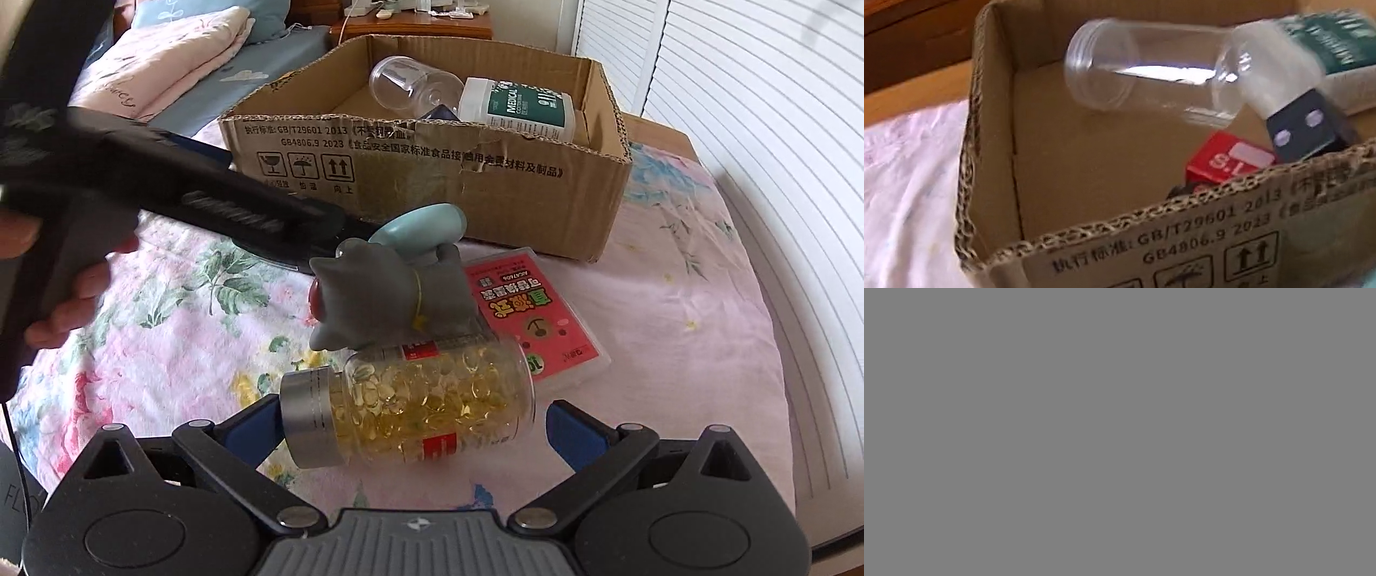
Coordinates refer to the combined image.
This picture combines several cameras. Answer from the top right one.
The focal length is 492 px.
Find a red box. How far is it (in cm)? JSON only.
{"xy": [1229, 162], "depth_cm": 20.4}
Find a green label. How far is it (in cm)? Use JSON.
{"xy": [1348, 56], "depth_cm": 23.1}
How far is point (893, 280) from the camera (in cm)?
22.2
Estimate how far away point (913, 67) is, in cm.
94.1
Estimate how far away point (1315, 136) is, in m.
0.186
